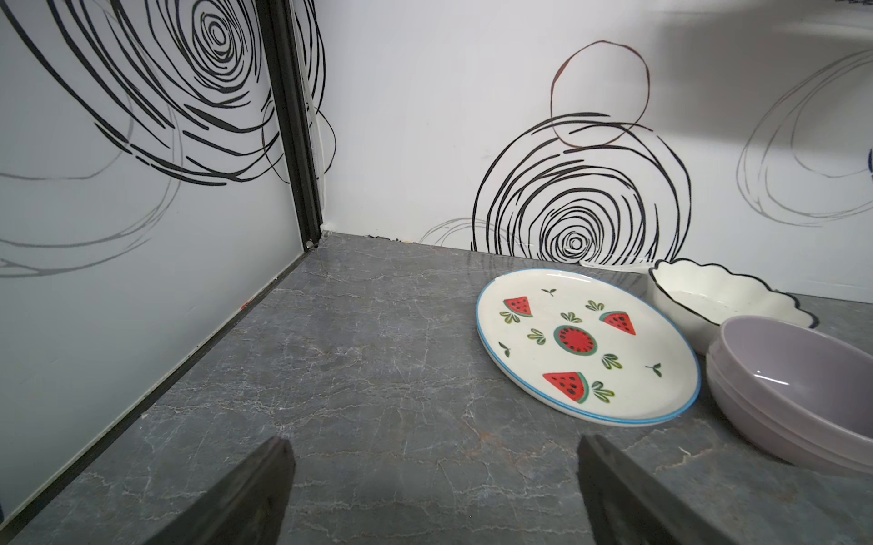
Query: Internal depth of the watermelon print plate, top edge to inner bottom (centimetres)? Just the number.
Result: 1.4
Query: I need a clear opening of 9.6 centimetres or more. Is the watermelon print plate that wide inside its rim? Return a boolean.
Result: true
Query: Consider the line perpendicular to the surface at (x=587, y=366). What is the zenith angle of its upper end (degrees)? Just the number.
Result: 1
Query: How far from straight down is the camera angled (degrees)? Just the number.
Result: 58
